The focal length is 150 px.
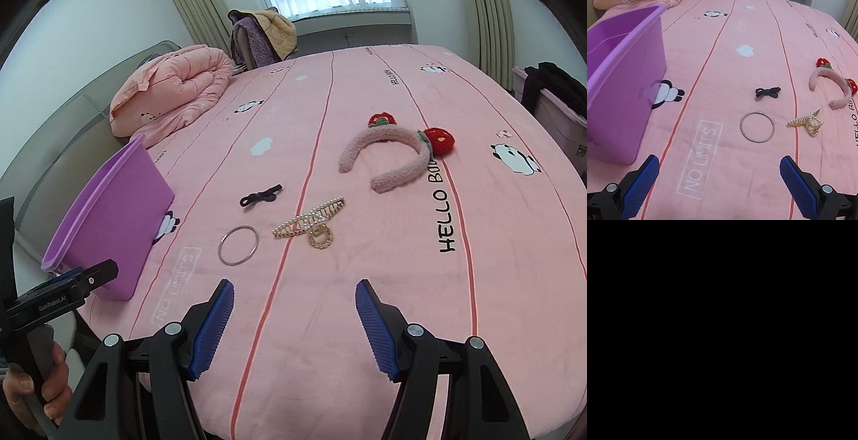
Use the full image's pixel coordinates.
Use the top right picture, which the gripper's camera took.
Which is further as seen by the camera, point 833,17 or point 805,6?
point 833,17

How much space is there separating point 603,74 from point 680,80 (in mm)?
259

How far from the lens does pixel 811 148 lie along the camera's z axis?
280 mm

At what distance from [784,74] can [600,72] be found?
43.5cm

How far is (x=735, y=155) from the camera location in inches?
10.70

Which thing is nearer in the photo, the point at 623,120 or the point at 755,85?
the point at 623,120

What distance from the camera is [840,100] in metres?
0.332

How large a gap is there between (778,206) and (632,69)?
13.28 inches

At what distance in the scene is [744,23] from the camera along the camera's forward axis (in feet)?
2.082

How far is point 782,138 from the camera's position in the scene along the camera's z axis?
295 millimetres

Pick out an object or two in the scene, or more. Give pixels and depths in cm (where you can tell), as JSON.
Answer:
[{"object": "fuzzy pink headband", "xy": [831, 86], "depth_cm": 39.9}, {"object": "bed", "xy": [769, 195], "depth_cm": 22.5}, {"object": "thin metal bangle", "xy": [757, 127]}, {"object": "purple plastic bin", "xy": [595, 86], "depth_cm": 11.8}, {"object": "small black hair tie", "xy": [766, 92]}]

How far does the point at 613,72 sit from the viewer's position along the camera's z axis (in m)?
0.156

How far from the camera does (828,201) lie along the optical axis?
5.3cm

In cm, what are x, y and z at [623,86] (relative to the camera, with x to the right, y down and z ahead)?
(-14.7, -3.6, 19.0)

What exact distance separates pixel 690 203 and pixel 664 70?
13.59 inches

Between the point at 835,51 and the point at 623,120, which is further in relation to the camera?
the point at 835,51

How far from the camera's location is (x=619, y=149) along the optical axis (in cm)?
20.0

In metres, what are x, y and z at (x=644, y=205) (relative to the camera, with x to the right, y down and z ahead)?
(-0.135, 0.165, 0.200)
